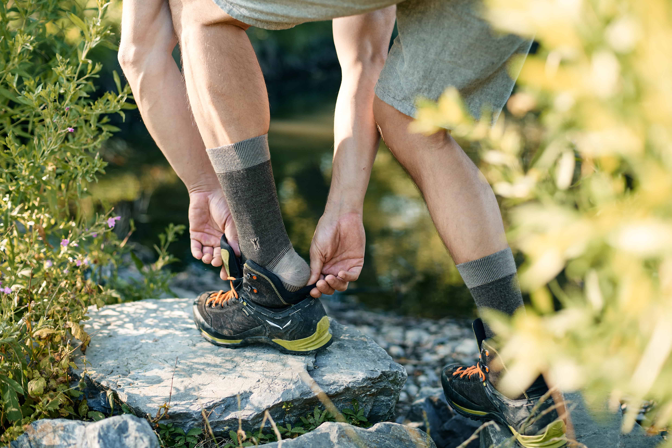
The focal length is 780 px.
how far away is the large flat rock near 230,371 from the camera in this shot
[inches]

approx. 61 inches

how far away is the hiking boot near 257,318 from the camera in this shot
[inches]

approx. 63 inches

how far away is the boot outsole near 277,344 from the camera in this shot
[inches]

approx. 64 inches

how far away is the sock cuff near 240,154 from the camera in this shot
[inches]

approx. 57 inches

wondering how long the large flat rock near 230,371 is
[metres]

approx. 0.64 metres

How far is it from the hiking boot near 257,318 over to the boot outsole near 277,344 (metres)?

approx. 0.07 metres

